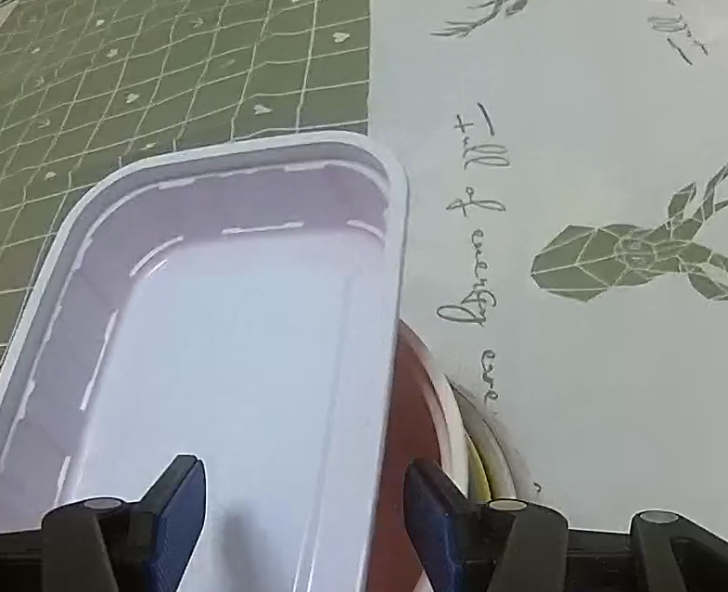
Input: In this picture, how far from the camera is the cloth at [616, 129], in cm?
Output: 38.6 centimeters
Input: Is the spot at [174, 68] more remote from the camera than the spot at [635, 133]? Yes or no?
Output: yes
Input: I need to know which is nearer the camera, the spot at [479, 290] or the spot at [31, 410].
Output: the spot at [31, 410]
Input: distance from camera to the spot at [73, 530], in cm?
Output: 8.5 centimeters
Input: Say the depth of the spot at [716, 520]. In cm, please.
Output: 24.5 centimeters
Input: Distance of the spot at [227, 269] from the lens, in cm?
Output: 18.7 centimeters
